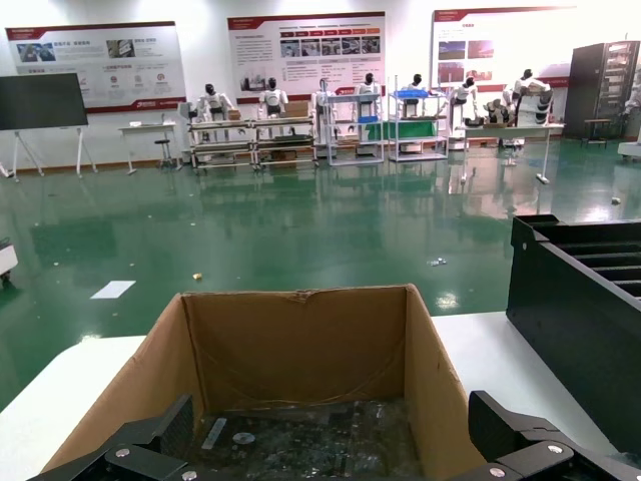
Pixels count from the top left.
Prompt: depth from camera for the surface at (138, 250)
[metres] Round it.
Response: 3.2

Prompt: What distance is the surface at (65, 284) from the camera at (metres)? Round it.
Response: 2.7

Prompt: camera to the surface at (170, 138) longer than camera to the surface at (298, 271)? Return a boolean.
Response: true

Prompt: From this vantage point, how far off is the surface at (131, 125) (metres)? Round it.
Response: 6.2

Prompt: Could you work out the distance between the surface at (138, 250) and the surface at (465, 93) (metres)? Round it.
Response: 5.0

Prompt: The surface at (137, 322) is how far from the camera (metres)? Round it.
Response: 2.2

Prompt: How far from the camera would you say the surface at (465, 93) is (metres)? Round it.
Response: 5.8

